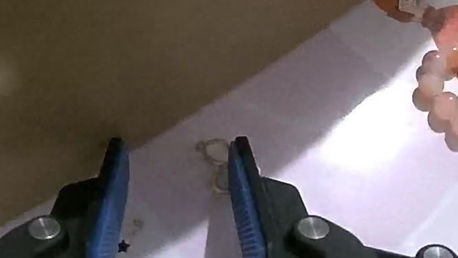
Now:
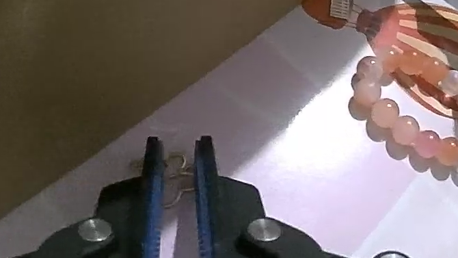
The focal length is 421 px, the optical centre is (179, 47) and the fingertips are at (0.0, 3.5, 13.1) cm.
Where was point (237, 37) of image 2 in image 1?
[305, 27]
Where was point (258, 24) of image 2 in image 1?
[326, 15]
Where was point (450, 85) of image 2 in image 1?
out of view
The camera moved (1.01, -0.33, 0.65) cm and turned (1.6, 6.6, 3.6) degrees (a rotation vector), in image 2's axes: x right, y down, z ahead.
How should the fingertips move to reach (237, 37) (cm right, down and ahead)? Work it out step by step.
Match in image 1: (305, 27)
Lens distortion: too large to triangulate
Estimated depth ≈ 14.8 cm
Right of the camera = (x − centre x) × depth ÷ focal length = (237 − 179) × 14.8 ÷ 421 = 2.0 cm
Down from the camera = (y − centre y) × depth ÷ focal length = (37 − 47) × 14.8 ÷ 421 = -0.4 cm
From the fingertips = (right, down, depth) − fingertips = (2.0, -0.4, 14.8) − (0.0, 3.5, 13.1) = (2.0, -3.9, 1.7) cm
Between the fingers? no
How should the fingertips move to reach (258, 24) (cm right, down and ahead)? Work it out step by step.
Match in image 1: (326, 15)
Lens distortion: too large to triangulate
Estimated depth ≈ 15.2 cm
Right of the camera = (x − centre x) × depth ÷ focal length = (258 − 179) × 15.2 ÷ 421 = 2.9 cm
Down from the camera = (y − centre y) × depth ÷ focal length = (24 − 47) × 15.2 ÷ 421 = -0.8 cm
From the fingertips = (right, down, depth) − fingertips = (2.9, -0.8, 15.2) − (0.0, 3.5, 13.1) = (2.9, -4.3, 2.1) cm
Between the fingers? no
